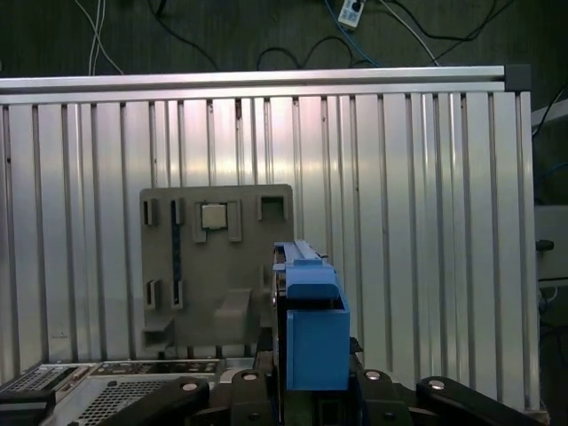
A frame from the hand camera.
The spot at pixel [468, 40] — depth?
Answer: 4.5 ft
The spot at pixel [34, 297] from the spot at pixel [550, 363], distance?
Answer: 5.5 ft
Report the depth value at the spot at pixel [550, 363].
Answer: 4.4 ft
